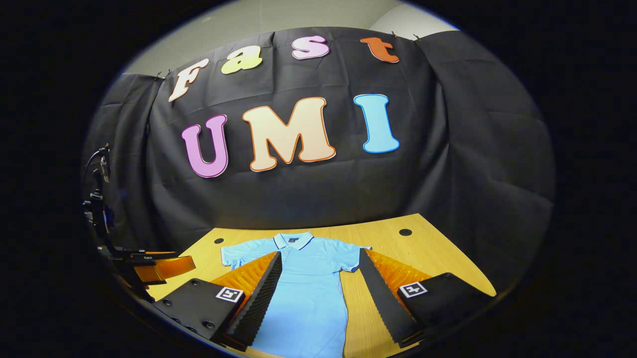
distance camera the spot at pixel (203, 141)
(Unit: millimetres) It's about 565 mm away.
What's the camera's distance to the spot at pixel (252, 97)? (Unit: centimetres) 56.2 cm.
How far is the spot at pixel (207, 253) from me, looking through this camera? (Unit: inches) Estimated at 20.2 in.
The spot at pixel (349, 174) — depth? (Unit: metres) Close to 0.657 m.
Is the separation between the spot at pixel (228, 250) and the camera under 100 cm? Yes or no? yes
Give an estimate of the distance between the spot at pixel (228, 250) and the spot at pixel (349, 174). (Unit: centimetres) Somewhere around 64.2 cm.
